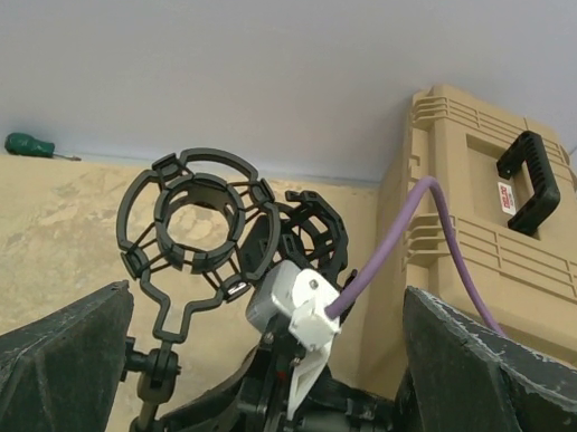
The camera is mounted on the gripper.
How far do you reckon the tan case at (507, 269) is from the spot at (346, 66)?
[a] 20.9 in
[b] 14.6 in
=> [b]
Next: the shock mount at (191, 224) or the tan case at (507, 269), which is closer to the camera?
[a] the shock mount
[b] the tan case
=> [b]
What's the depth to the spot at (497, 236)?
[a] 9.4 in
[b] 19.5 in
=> [b]
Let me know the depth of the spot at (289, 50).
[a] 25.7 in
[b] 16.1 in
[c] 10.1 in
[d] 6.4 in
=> [a]
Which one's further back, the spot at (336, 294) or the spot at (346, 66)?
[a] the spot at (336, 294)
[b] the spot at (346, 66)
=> [b]
